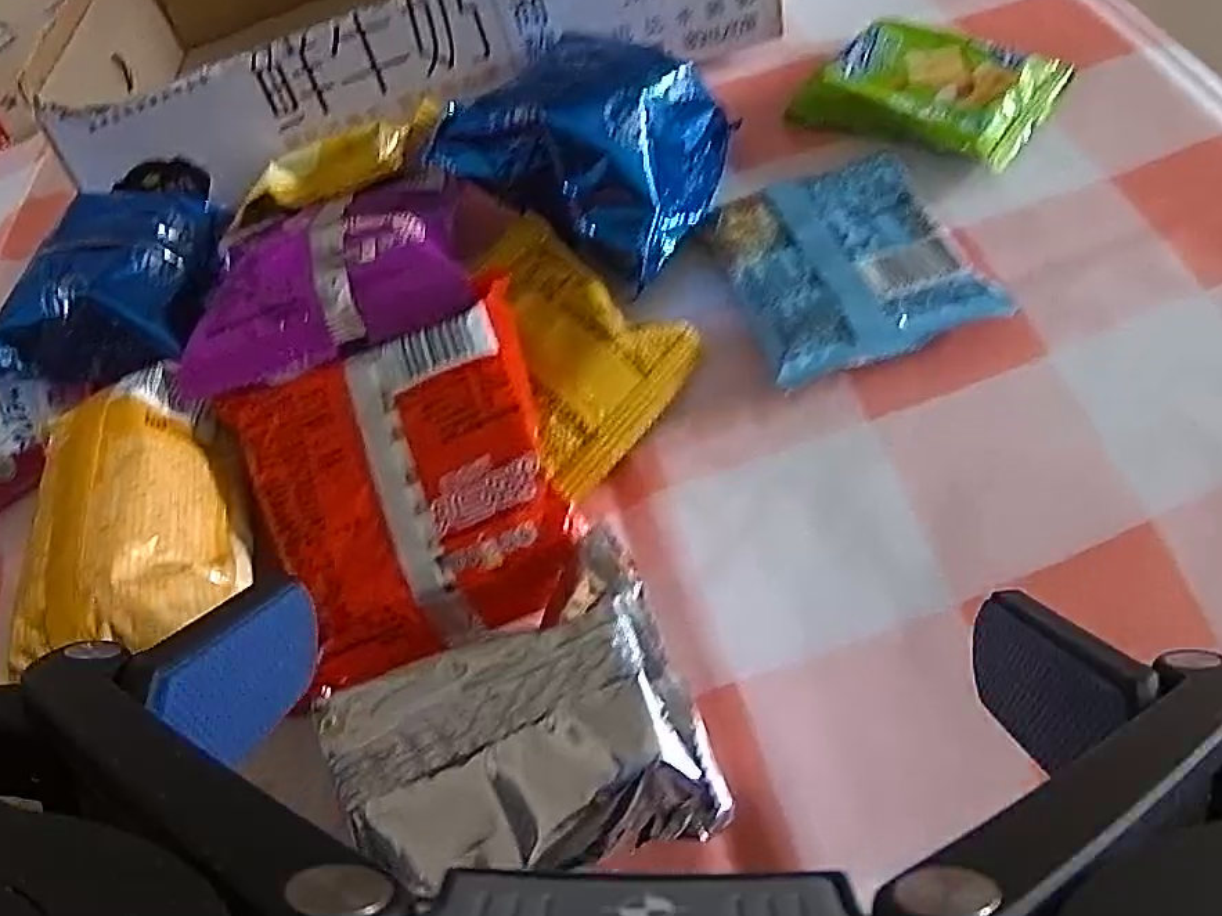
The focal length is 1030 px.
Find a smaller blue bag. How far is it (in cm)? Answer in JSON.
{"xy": [847, 273], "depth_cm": 27.9}
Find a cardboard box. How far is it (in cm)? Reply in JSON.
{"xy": [193, 79], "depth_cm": 33.3}
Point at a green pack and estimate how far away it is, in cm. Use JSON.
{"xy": [923, 85], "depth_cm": 33.3}
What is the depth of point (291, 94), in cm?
34.6
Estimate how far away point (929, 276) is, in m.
0.274
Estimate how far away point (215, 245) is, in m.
0.348
